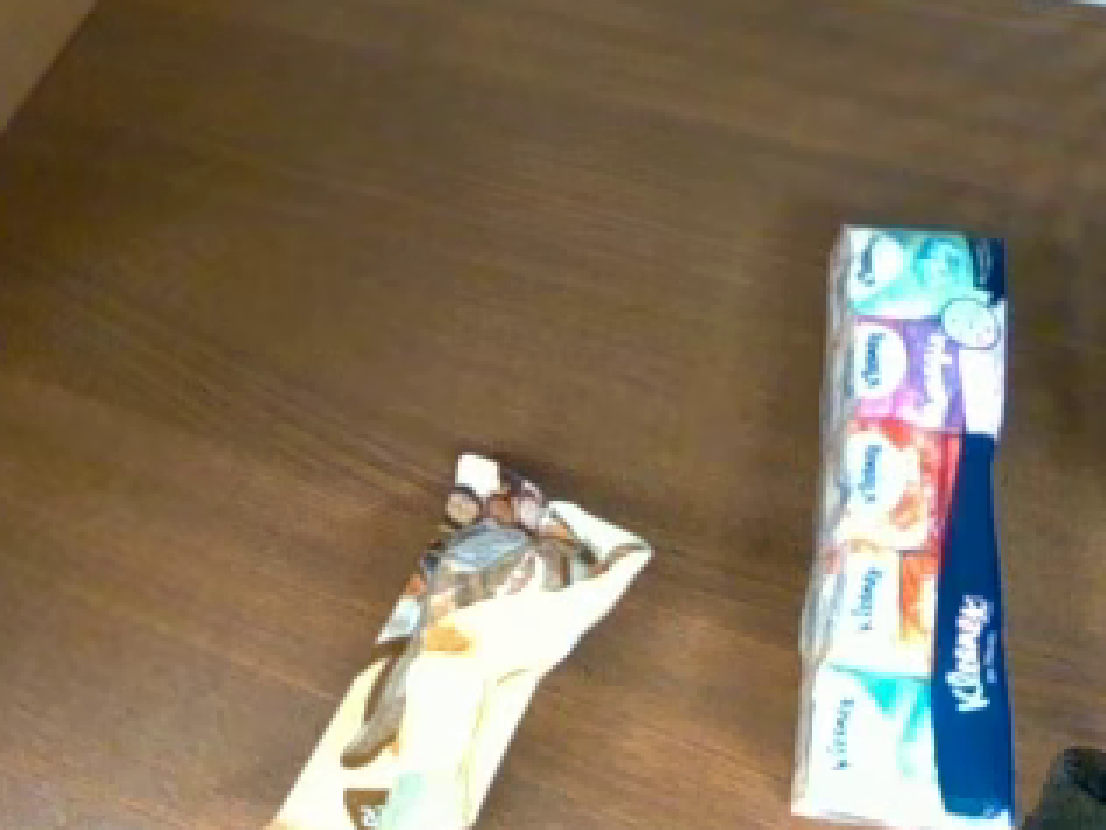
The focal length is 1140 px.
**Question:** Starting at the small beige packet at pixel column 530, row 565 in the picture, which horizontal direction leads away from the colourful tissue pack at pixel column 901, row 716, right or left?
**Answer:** left

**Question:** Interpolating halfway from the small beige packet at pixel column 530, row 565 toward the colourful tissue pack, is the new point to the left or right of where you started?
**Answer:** right

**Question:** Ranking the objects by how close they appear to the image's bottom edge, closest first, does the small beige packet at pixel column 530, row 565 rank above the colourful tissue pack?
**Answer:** no

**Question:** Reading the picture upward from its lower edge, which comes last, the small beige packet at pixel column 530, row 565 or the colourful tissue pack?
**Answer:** the small beige packet

